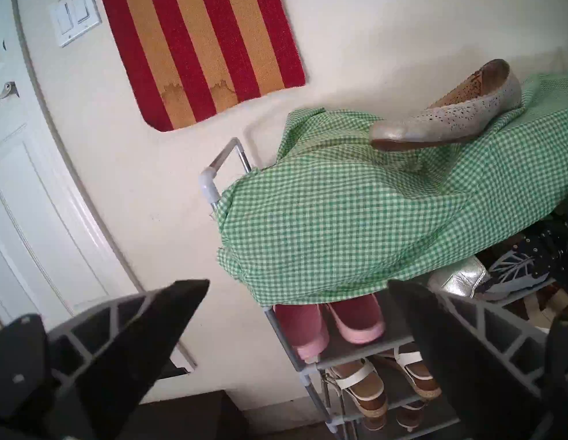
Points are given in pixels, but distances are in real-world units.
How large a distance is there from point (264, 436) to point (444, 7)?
146.7 cm

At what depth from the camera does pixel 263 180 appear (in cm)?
31.0

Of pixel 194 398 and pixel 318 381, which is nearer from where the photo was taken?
pixel 318 381

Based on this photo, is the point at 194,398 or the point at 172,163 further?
the point at 194,398

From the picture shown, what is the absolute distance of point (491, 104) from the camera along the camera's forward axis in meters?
0.275

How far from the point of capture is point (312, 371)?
435 mm

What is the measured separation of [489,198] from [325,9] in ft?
1.567

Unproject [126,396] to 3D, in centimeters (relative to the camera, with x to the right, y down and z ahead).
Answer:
(-4.5, 5.0, 7.3)

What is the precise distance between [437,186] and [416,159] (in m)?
0.090

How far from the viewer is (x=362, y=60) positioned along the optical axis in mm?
537

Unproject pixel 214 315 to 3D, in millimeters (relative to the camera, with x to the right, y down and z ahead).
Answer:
(-195, 267, 777)

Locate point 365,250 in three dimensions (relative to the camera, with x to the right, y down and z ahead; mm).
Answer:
(84, 32, 286)

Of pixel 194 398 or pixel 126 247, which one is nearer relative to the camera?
pixel 126 247

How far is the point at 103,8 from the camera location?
19.22 inches

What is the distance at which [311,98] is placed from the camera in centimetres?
56.7

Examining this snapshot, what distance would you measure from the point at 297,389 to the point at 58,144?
98.3cm

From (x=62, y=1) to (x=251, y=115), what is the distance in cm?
50.7

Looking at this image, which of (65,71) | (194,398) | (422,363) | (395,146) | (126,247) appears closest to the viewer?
(395,146)

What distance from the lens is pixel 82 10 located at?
48.5cm

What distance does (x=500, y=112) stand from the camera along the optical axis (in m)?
0.287

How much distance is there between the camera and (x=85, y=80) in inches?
21.52

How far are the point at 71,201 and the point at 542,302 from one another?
3.598ft

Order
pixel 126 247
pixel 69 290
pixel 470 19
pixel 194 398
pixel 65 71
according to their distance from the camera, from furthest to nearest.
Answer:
pixel 194 398 → pixel 69 290 → pixel 126 247 → pixel 65 71 → pixel 470 19
